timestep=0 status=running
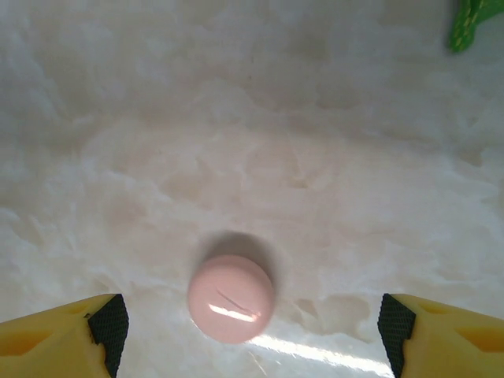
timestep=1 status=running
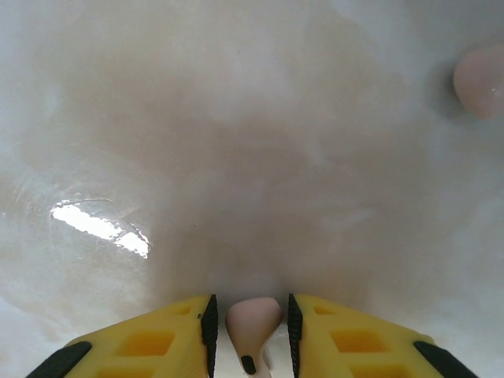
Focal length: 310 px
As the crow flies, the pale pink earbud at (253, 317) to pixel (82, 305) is 2 inches.
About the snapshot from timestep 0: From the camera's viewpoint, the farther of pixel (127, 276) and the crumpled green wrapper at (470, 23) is pixel (127, 276).
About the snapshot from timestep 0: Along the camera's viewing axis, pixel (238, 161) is 7 inches out.
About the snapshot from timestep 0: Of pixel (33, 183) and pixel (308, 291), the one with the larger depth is pixel (33, 183).
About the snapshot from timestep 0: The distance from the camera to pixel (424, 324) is 3 inches.
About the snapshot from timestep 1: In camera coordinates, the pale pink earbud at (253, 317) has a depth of 3 inches.
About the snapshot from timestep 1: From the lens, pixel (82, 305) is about 4 inches away.
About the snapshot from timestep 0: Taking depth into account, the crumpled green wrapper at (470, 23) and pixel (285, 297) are 6 inches apart.
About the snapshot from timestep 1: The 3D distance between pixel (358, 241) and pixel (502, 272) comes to 2 inches.
